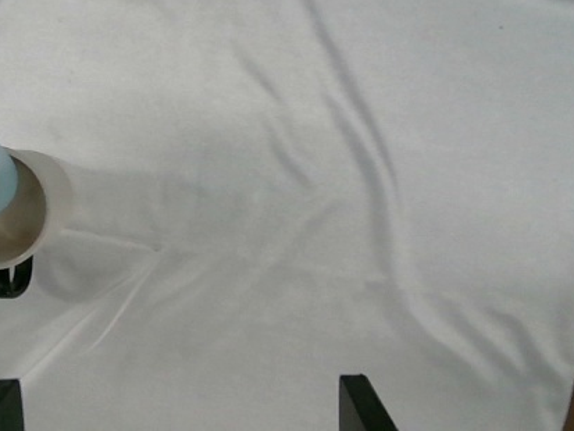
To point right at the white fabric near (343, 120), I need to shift 12.8 cm to the right and 8.3 cm up.
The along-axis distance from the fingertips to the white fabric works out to 33.7 cm.
